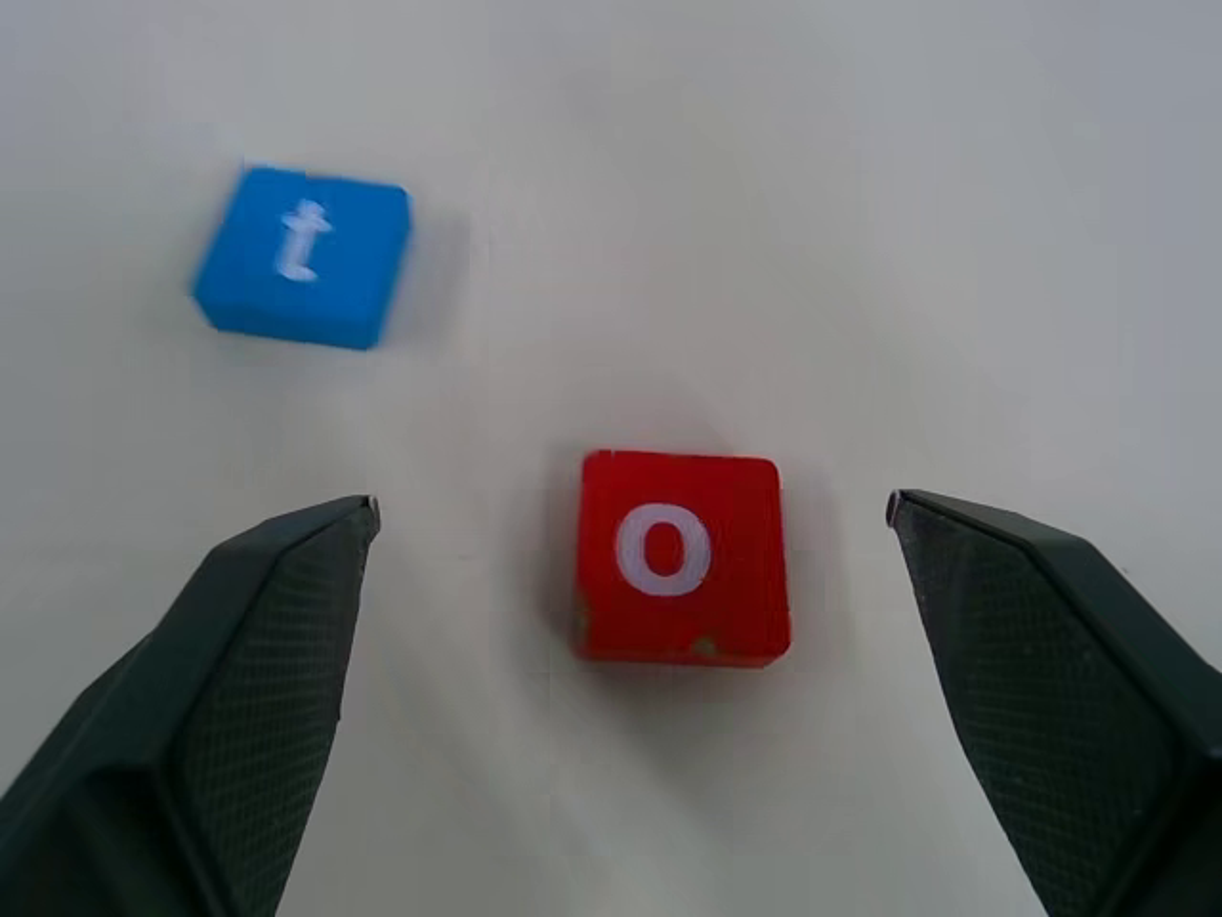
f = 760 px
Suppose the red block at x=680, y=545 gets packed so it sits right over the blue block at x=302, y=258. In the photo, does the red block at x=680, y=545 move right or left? left
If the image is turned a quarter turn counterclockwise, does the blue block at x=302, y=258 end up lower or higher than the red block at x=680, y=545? lower
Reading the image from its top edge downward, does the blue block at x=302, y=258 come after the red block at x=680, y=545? no
